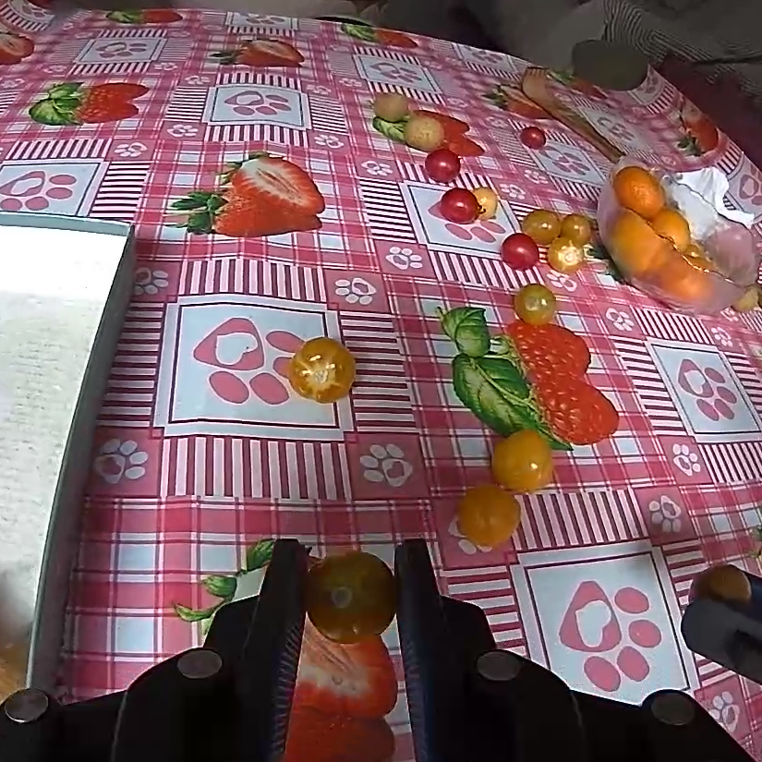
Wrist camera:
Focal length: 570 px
Q1. If a tool sweeps the smaller orange fruit at 542,226 leftward in the camera image, does the smaller orange fruit at 542,226 get closer to the orange-yellow tomato at 322,368?
A. no
B. yes
A1. B

Q2. With x increasing rightward, is the step dx from the image centre to the white tray at 4,314 positive?
A. no
B. yes
A2. A

Q3. To nest the orange-yellow tomato at 322,368 onto the smaller orange fruit at 542,226, which horizontal direction must the orange-yellow tomato at 322,368 move as the camera sees it: left or right?
A. left
B. right
A3. B

Q4. If a grasp were aimed at the exact centre of this view, on which side of the white tray at 4,314 would the gripper close, left or right?
A. right
B. left
A4. A

